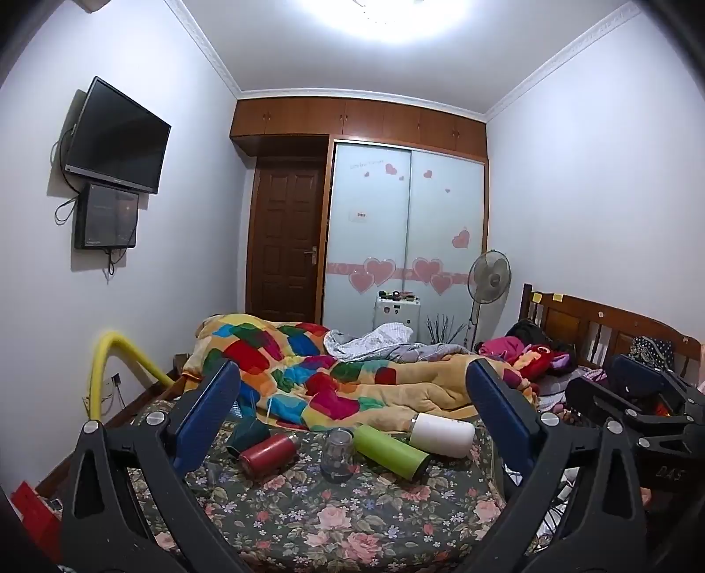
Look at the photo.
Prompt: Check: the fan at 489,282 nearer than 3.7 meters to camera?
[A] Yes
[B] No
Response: A

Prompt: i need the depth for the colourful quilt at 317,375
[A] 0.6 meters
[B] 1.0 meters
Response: B

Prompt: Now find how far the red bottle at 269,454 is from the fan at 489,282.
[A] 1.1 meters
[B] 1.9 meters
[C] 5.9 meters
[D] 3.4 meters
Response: B

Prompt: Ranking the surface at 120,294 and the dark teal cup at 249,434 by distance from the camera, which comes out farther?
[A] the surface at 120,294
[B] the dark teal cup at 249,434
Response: A

